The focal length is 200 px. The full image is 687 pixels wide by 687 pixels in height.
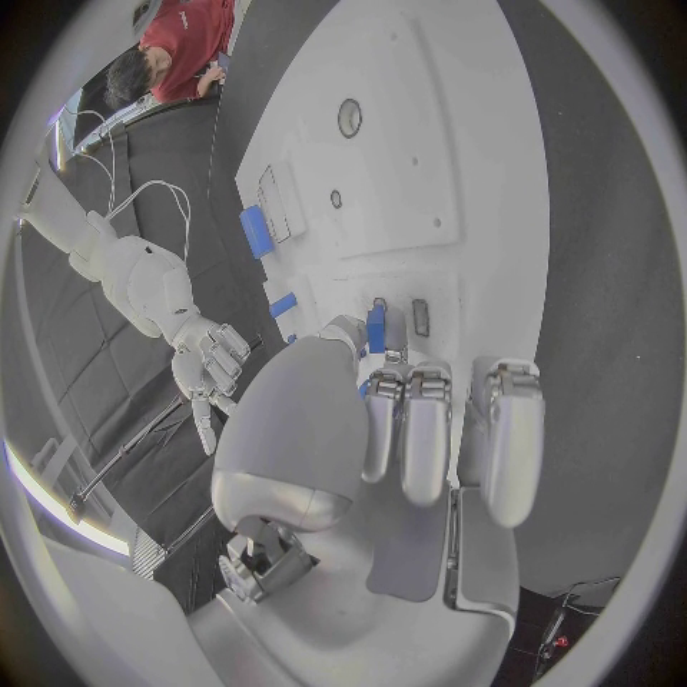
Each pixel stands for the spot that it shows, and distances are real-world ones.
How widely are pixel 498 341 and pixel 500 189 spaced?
67mm

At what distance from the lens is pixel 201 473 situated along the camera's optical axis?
34.55 inches

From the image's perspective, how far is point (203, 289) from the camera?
0.798 m

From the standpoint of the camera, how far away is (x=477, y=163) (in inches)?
2.56

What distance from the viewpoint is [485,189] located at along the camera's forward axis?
0.068 metres

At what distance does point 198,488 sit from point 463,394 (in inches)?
54.51

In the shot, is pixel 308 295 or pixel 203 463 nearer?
pixel 308 295

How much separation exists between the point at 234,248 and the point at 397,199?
1.667 feet

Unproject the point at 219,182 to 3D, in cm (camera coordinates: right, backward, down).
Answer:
(-29.8, -34.8, -31.2)

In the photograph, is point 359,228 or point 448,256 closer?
point 448,256

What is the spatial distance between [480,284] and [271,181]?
0.640 feet

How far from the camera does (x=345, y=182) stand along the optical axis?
4.72 inches

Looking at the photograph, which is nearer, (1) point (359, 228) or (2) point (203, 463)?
(1) point (359, 228)

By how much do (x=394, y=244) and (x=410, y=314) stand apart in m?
0.040

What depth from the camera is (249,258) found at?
38.2 cm

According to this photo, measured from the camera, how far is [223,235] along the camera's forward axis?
0.493m

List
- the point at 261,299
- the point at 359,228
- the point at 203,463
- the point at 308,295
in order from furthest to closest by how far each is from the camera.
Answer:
the point at 203,463
the point at 261,299
the point at 308,295
the point at 359,228

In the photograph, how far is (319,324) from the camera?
0.803 ft

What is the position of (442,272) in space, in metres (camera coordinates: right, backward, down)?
(0.057, -0.102, -0.034)

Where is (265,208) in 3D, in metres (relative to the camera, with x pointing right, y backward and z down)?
(-0.096, -0.202, -0.133)

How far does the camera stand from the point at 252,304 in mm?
532

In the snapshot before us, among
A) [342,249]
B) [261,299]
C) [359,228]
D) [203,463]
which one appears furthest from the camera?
[203,463]
